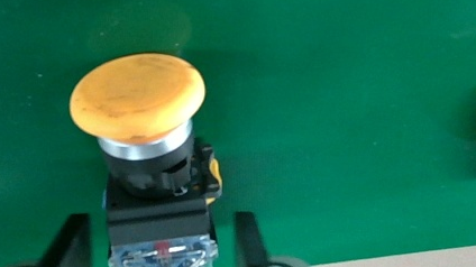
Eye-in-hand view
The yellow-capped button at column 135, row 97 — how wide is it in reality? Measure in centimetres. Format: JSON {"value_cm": 3.9}
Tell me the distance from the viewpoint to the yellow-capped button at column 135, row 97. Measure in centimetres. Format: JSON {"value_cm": 12.5}
